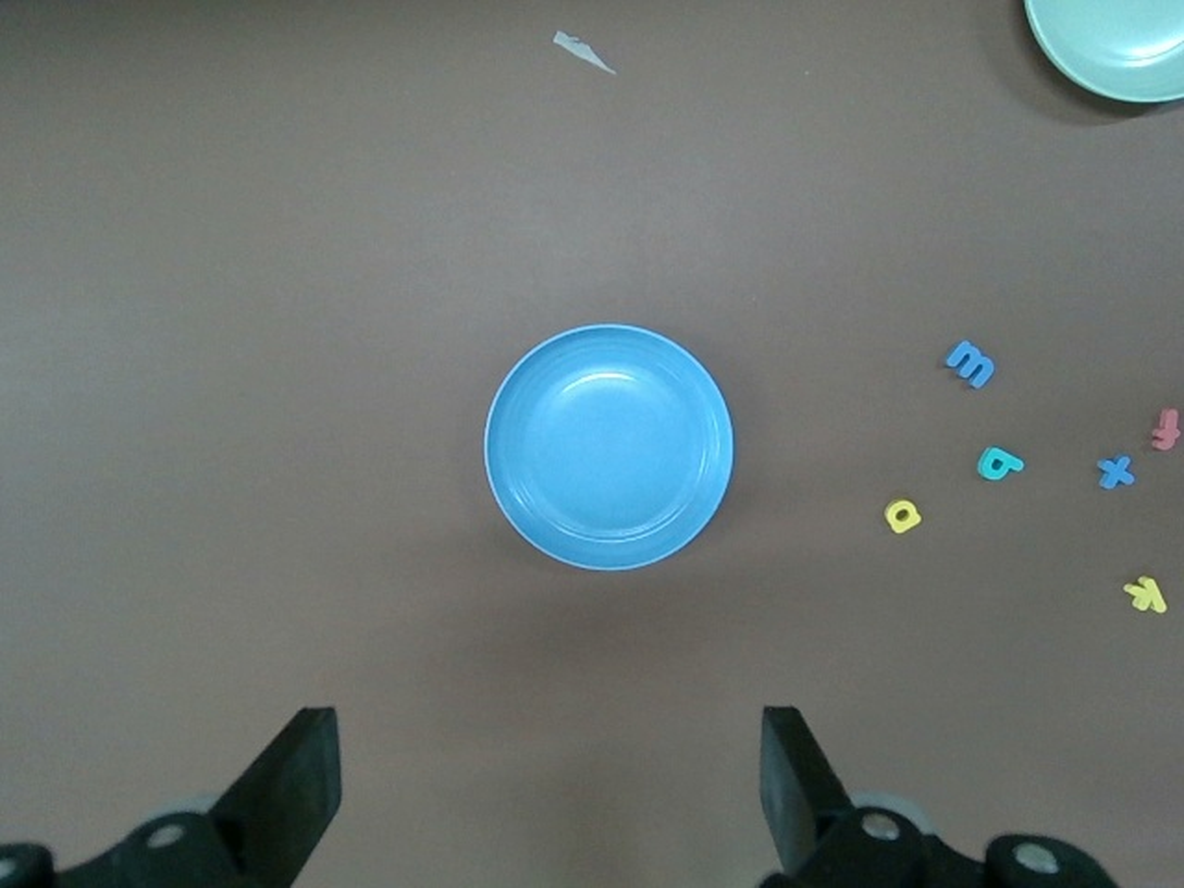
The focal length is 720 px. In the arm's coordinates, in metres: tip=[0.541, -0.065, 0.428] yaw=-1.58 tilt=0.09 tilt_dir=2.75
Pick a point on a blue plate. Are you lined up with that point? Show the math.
Blue plate: pixel (611, 426)
Where the gripper would land: (602, 438)
Error right in the image ~ 0.007 m
Error up in the image ~ 0.009 m
Image right, in the arm's axes = (cos(yaw), sin(yaw)) = (cos(-1.58), sin(-1.58)) = (-0.009, -1.000)
Image up, in the arm's axes = (-sin(yaw), cos(yaw)) = (1.000, -0.009)
Move = error right * image right + error up * image up = 0.007 * (-0.009, -1.000) + 0.009 * (1.000, -0.009) = (0.009, -0.007) m
Goal = tip + move = (0.541, -0.065) + (0.009, -0.007) = (0.550, -0.072) m
Length of the move = sqrt(0.009**2 + (-0.007)**2) = 0.011 m
Lined up (within 0.02 m)? 0.011 < 0.02, so yes
